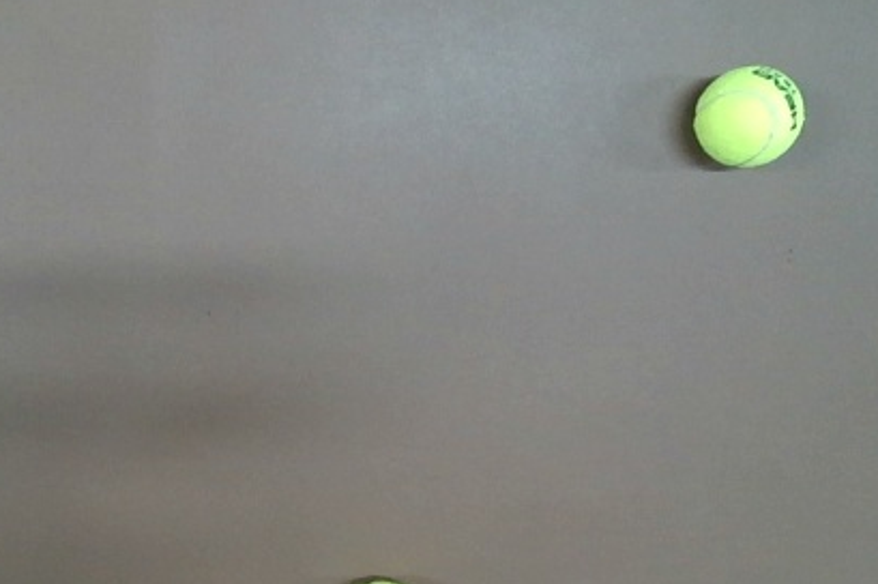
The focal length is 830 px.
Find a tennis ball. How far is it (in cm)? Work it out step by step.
Location: (750, 112)
Endpoints: (749, 67), (749, 166)
Apparent size = 166 - 67 = 99 px
Physical size ~ 6.5 cm
Depth = focal length * physical size / apparent size = 830 * 6.5 / 99 = 54.5 cm
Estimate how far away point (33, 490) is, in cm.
66.3
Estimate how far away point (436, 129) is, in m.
0.598
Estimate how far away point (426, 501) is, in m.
0.657
